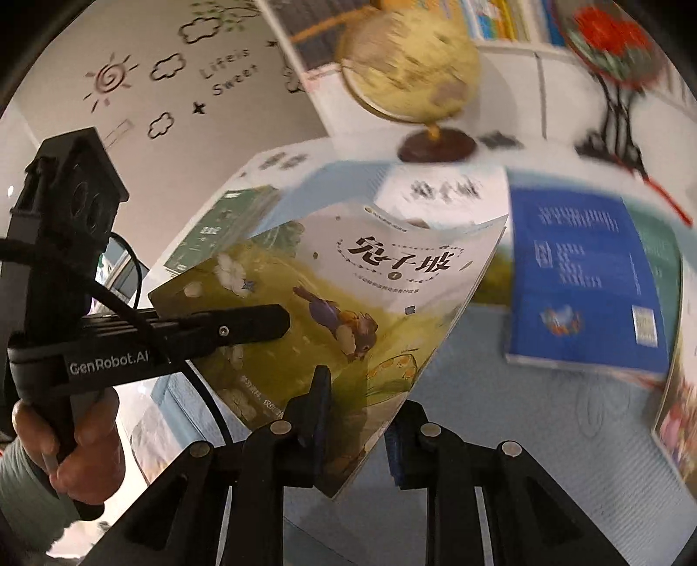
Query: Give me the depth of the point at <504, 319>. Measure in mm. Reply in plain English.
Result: That's 192 millimetres.
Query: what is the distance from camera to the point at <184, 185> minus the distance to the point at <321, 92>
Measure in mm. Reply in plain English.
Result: 749 millimetres farther.
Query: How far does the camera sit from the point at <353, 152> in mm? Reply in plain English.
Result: Depth: 480 millimetres.
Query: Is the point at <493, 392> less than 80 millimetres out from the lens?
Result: Nope
